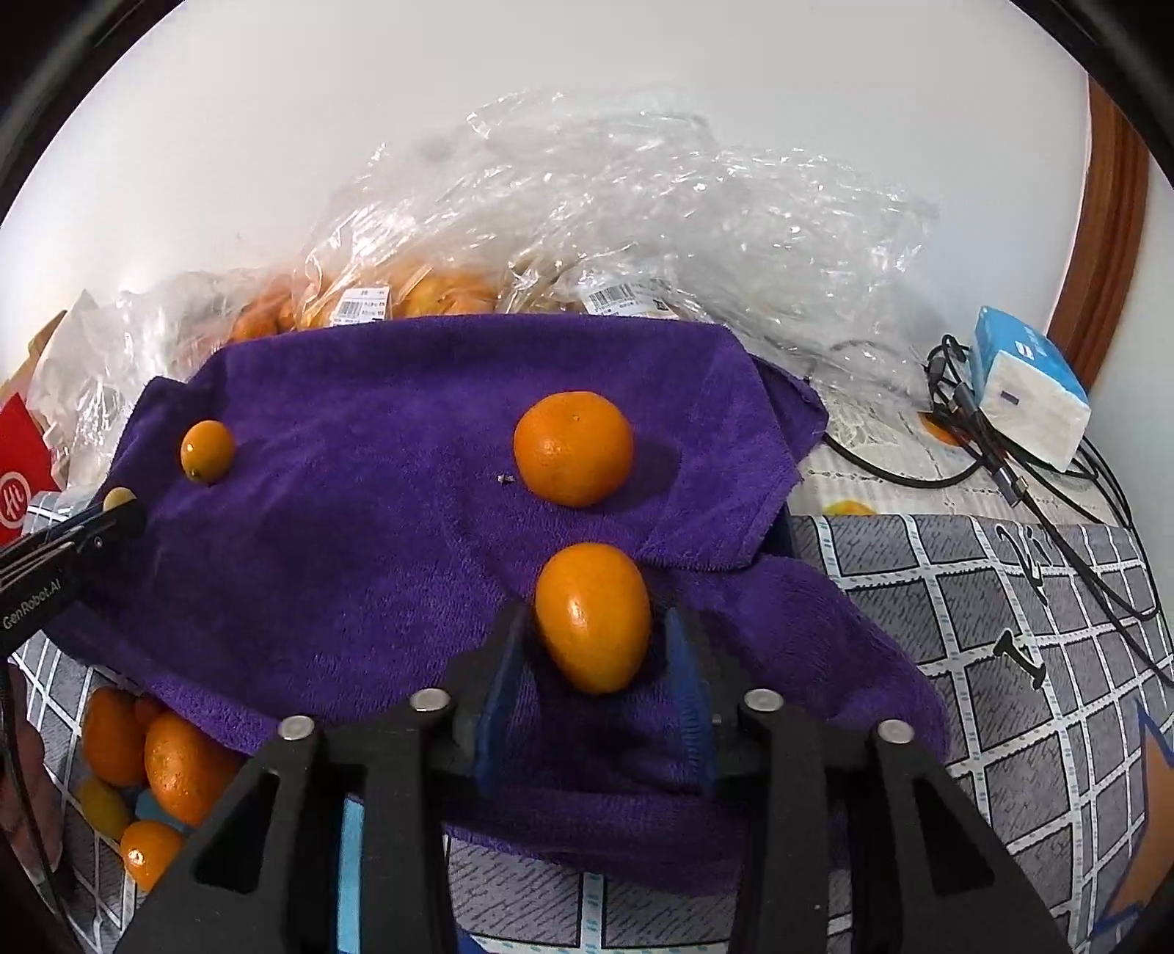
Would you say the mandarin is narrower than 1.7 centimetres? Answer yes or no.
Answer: no
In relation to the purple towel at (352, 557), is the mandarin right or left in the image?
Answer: right
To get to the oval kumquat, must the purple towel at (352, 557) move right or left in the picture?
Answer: right
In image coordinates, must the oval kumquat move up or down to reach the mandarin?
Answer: up
